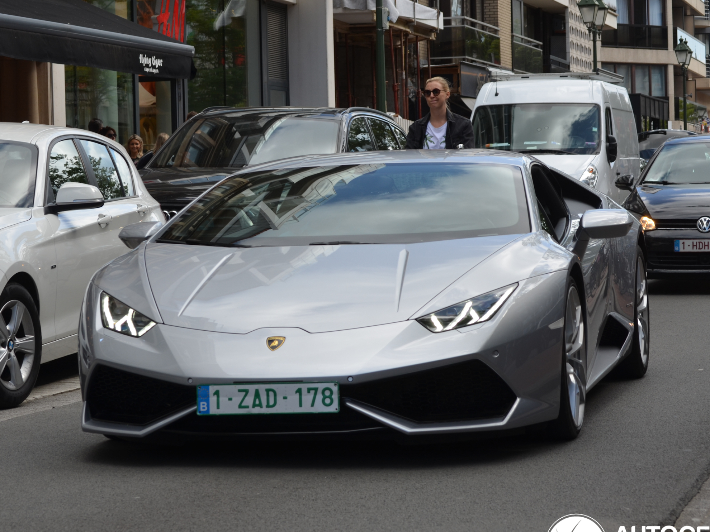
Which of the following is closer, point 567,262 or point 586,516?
point 586,516

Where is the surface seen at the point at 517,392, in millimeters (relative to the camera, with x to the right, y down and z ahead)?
(646, 502, 5242)

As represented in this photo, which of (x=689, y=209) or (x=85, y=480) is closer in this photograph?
(x=85, y=480)

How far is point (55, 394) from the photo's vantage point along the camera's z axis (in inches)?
310

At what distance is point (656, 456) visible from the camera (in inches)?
218

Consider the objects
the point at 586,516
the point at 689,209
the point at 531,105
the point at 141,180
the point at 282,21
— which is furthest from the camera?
the point at 282,21

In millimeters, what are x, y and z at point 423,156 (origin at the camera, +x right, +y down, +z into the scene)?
(352, -564, 6818)

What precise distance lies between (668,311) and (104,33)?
28.7ft

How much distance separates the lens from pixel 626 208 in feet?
46.9

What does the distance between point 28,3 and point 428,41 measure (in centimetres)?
2026

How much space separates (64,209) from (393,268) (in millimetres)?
3150

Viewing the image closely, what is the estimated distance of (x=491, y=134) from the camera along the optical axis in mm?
18638

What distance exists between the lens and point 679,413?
664 centimetres

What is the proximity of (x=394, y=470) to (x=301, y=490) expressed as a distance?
0.48 metres

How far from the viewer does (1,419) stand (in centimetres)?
693

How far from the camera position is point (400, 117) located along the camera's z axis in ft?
109

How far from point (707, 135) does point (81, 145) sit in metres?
8.92

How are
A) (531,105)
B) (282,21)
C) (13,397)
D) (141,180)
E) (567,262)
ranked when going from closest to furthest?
(567,262), (13,397), (141,180), (531,105), (282,21)

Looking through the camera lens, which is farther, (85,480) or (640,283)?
(640,283)

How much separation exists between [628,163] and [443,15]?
19586mm

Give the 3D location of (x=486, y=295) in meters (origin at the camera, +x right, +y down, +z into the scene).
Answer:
(0.53, 0.12, 5.31)

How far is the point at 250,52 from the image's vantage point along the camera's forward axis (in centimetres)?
2773

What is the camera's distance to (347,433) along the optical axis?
514 cm
